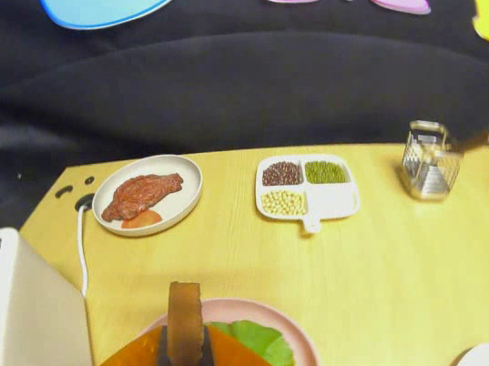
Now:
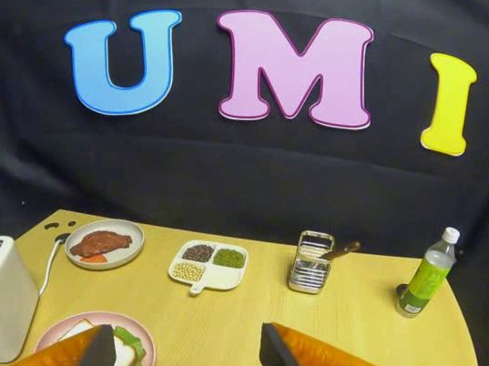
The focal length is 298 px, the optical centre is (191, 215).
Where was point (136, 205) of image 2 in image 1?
[169, 134]
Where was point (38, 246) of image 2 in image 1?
[55, 224]
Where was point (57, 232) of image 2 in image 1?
[75, 197]
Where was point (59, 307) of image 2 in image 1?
[120, 307]
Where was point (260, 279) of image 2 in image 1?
[376, 194]
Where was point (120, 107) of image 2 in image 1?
[119, 14]
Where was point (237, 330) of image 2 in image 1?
[386, 270]
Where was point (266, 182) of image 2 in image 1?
[336, 77]
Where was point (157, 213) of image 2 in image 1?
[199, 137]
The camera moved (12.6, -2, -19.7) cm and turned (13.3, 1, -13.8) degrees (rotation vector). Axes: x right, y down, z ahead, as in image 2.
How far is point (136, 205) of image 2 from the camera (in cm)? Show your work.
In image 1: (169, 134)
Lens distortion: too large to triangulate
Depth ≈ 83.7 cm
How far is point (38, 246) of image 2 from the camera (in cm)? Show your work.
In image 1: (55, 224)
Lens distortion: too large to triangulate
Depth ≈ 72.4 cm
